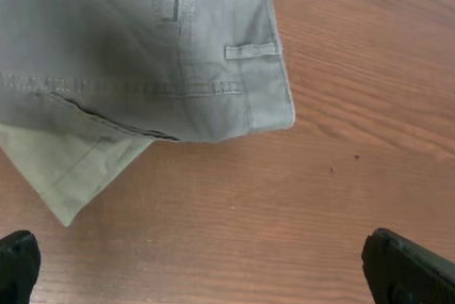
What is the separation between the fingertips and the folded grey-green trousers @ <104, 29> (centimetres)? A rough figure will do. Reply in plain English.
Distance from the fingertips to the folded grey-green trousers @ <104, 29>: 15 cm.

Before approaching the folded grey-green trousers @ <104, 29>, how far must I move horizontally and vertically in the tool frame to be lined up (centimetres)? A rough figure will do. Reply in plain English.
Move 6 cm to the left and 3 cm up.

